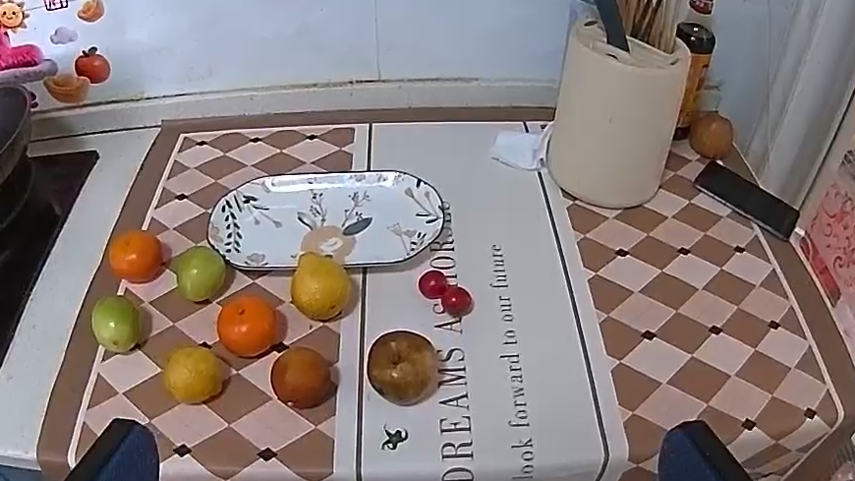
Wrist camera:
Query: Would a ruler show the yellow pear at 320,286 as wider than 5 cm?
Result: Yes.
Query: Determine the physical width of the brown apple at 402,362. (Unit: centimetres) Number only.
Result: 6.4
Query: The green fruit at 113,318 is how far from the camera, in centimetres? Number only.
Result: 57.2
